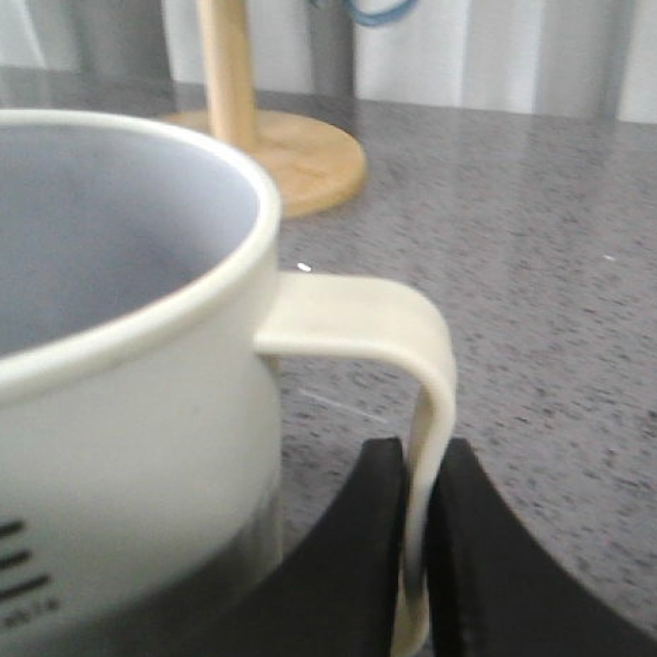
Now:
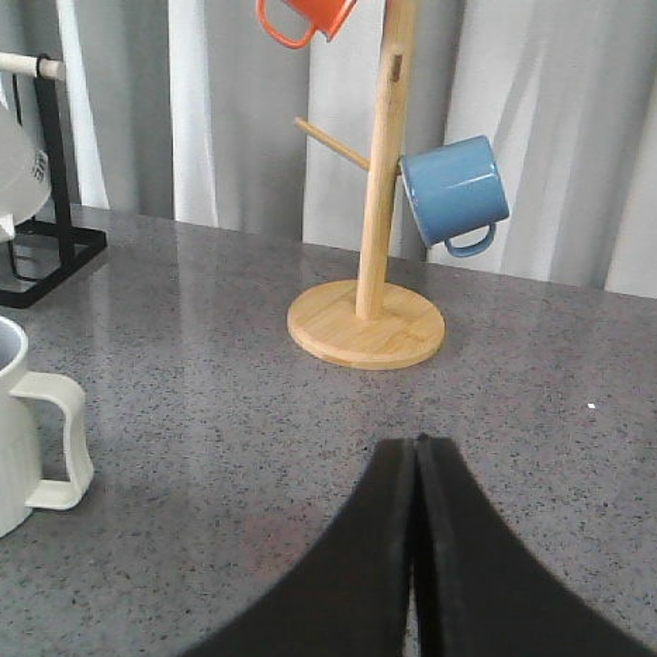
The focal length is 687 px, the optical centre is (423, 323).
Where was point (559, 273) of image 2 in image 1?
[548, 106]
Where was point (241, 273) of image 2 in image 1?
hidden
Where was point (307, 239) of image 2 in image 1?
[180, 79]
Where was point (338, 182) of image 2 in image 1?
out of view
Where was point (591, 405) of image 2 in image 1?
[610, 258]
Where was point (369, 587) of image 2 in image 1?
on the gripper
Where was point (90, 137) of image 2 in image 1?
out of view
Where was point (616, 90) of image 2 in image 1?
out of view
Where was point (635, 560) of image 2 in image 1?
out of view
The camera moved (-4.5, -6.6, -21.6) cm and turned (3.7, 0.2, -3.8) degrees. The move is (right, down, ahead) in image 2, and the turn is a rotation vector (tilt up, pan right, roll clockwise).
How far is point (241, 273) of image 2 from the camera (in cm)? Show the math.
Match in image 1: hidden, so can't triangulate
Depth ≈ 63.2 cm
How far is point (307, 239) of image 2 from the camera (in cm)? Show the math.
Match in image 1: (180, 79)
Lens distortion: small
Without the rotation = (180, 79) rotated by (-3.7, -0.2, 3.8) degrees = (197, 112)
Shift in y = 112 − 239 = -127 px
Pixels from centre = 112 − 323 = -211 px
Depth = (focal length × move down − pixels from centre × move ahead) ÷ shift = (687 × (-6.6) − (-211) × (-21.6)) ÷ (-127) = (-4534.2 − 4557.6) ÷ (-127) = -9091.8 ÷ (-127) = 71.6 cm
